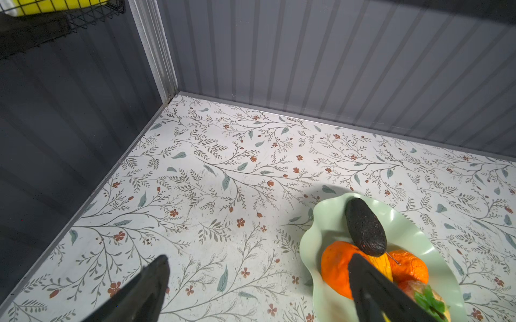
> Does the avocado lie closer than 40 centimeters to the tips of the claw?
Yes
> Does the small orange seen at (411,270) lie closer than 14 centimeters to the tips of the claw?
No
